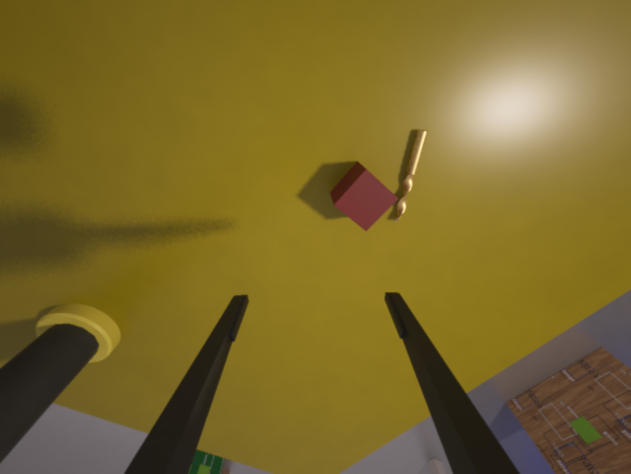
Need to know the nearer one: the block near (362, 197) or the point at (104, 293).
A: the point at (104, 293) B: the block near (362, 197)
B
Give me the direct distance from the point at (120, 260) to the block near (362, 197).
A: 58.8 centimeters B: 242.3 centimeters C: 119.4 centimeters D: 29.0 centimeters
D
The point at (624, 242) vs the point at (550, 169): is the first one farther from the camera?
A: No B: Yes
B
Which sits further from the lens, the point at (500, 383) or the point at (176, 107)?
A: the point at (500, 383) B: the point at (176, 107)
A
